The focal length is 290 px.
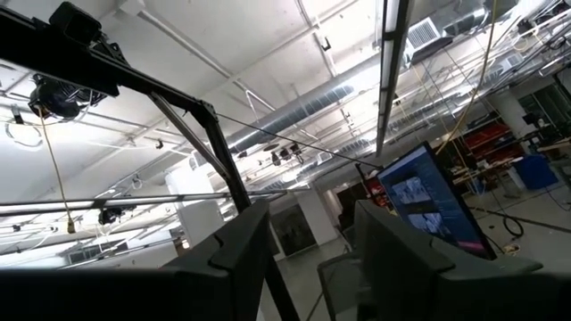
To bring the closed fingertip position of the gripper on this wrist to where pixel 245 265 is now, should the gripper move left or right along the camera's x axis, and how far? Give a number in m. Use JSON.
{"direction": "left", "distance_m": 0.020}

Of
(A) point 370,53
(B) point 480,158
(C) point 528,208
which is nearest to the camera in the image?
(A) point 370,53

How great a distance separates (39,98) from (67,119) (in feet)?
0.80

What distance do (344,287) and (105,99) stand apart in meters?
2.58

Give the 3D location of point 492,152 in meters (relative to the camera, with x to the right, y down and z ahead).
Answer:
(3.573, -0.151, 4.961)

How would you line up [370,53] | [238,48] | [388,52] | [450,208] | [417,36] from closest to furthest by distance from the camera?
1. [450,208]
2. [388,52]
3. [238,48]
4. [417,36]
5. [370,53]

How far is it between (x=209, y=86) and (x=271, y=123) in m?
0.92

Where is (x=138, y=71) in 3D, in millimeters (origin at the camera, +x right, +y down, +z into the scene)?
(-311, -191, 610)

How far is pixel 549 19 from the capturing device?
13.510 ft

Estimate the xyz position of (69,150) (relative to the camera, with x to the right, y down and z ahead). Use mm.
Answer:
(-2330, -123, 3090)

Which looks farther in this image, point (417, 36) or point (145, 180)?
point (145, 180)

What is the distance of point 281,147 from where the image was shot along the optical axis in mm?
5199

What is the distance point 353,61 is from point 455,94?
91.56 inches

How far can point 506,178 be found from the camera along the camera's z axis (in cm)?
487.8

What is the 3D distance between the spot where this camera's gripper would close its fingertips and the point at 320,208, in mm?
5194

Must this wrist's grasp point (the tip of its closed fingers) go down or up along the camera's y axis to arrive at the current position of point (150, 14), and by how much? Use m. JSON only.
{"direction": "up", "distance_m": 1.085}

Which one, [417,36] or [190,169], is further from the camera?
[190,169]

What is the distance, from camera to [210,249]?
0.07 meters

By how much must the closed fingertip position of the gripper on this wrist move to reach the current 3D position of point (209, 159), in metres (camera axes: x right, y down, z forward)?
(-0.224, -0.025, 0.704)

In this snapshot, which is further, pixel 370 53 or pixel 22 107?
pixel 370 53

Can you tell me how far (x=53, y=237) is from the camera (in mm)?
4438

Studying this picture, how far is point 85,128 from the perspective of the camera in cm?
288.6

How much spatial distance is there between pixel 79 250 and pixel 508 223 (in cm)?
661.6

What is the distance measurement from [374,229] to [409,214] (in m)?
1.36

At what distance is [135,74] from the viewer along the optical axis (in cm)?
60.0

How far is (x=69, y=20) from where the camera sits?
0.43 meters

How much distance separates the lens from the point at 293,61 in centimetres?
327.2
